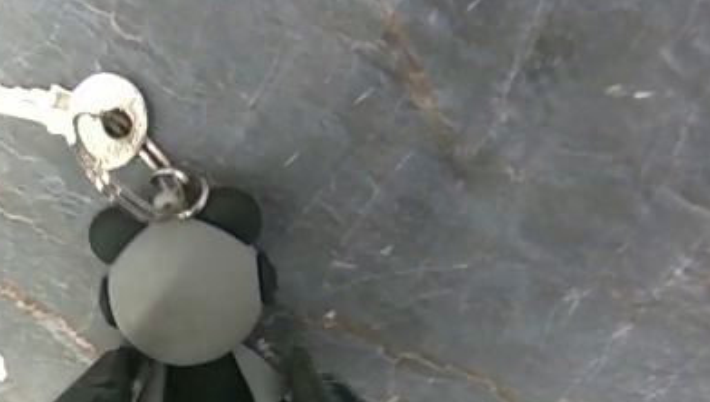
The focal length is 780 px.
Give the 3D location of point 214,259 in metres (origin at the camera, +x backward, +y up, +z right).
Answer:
(-0.124, -0.009, -0.023)

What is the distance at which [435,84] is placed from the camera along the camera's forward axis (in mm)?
136

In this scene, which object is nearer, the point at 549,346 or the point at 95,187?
the point at 95,187

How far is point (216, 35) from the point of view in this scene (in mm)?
129

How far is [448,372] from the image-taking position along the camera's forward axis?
0.507 ft

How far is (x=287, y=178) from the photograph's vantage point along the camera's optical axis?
0.453 feet

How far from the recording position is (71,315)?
14.1cm

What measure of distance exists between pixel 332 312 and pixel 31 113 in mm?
65

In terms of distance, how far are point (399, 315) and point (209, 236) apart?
0.142ft

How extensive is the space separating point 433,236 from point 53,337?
0.07 metres

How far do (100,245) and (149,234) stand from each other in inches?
0.49

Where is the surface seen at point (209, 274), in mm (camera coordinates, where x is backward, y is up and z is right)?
(-123, -12, -24)

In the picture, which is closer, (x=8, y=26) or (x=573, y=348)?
(x=8, y=26)

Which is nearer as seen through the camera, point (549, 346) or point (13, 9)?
point (13, 9)

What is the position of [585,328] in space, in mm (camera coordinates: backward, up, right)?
(-155, -24, 42)

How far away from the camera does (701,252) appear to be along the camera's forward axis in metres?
0.15

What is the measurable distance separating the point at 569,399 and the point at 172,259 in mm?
85

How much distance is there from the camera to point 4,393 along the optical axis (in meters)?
0.14

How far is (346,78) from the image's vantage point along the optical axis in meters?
0.13

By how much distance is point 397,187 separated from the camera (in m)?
0.14

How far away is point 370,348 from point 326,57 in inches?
2.19
